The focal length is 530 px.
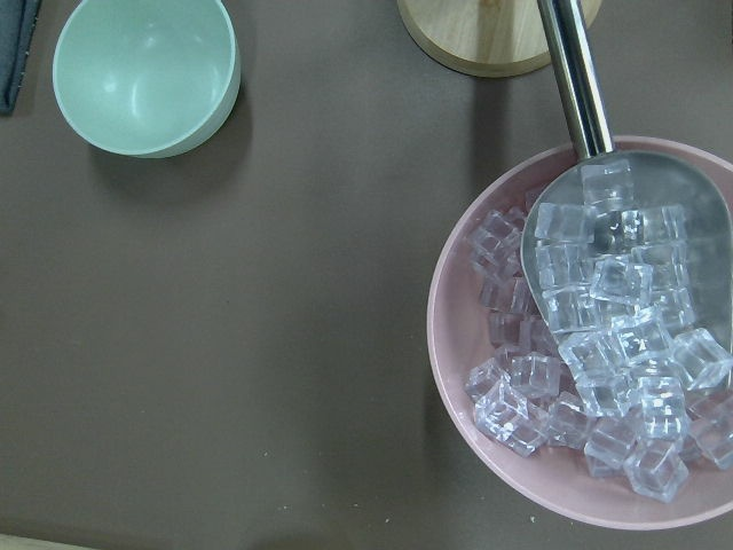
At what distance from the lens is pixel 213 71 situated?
1.333 feet

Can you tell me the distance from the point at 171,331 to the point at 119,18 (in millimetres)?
236

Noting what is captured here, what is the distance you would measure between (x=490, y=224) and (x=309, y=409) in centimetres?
18.7

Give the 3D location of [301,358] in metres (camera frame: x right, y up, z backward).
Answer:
(-0.048, -0.062, -0.388)

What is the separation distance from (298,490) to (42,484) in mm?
201

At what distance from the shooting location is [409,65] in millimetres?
398

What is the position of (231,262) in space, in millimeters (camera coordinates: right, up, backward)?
(-103, 8, -402)

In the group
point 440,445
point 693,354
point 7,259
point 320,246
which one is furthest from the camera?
point 7,259

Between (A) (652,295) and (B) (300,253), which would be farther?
(B) (300,253)

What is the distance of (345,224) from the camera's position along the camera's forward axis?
0.393 m

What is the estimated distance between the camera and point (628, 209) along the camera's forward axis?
28.3cm

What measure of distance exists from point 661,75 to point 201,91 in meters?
0.338

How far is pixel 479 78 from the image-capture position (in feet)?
1.280

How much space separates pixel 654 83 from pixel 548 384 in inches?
9.09

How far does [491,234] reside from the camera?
0.312 meters

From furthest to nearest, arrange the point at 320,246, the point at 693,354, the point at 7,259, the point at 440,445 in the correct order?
the point at 7,259 > the point at 320,246 > the point at 440,445 > the point at 693,354

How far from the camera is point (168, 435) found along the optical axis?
0.395 metres

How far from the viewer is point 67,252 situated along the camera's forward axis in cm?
42.0

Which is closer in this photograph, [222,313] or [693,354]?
[693,354]

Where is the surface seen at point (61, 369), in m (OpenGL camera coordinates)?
(-0.239, -0.075, -0.411)

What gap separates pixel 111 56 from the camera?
0.400 meters

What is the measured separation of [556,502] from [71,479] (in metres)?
0.350

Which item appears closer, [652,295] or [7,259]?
[652,295]
